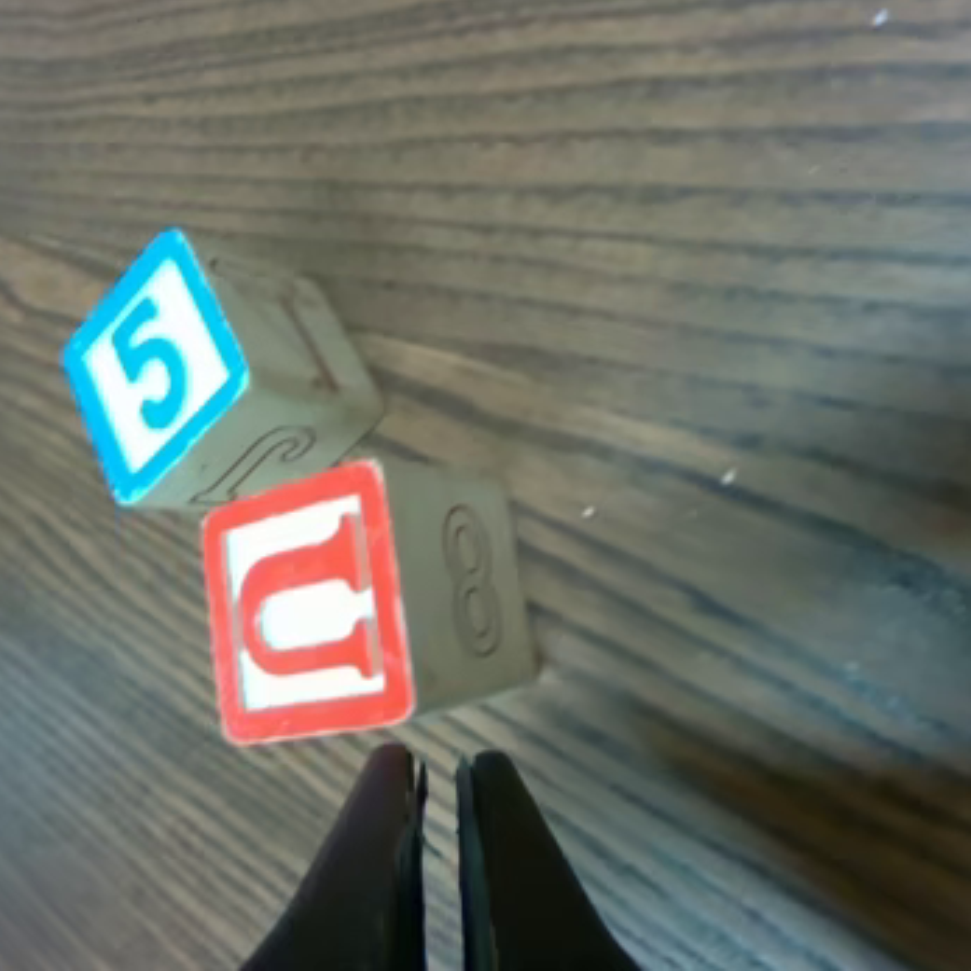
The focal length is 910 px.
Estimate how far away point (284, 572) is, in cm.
11.1
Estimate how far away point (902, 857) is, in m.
0.100
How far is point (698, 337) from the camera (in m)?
0.118
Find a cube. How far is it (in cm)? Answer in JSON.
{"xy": [365, 589], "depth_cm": 10.4}
